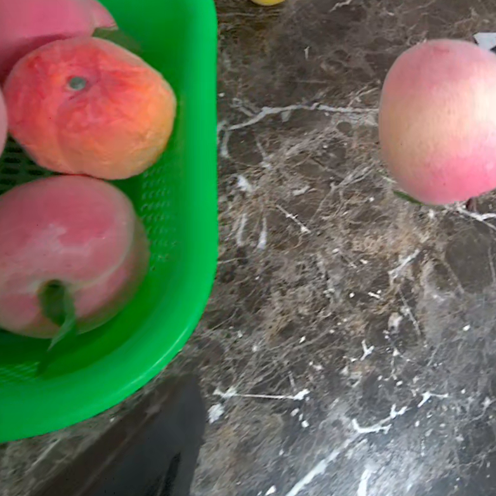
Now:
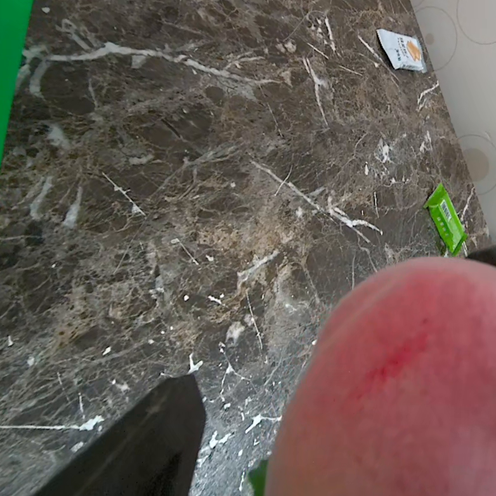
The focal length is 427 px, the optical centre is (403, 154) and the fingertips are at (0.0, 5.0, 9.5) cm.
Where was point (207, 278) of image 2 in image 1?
[365, 278]
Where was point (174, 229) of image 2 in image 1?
[333, 241]
